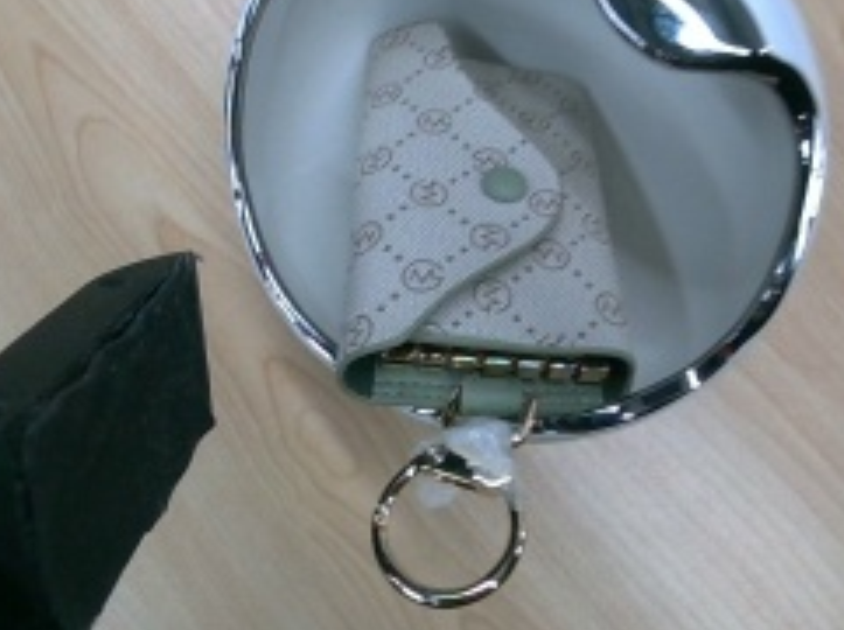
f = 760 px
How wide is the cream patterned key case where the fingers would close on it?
5.9 centimeters
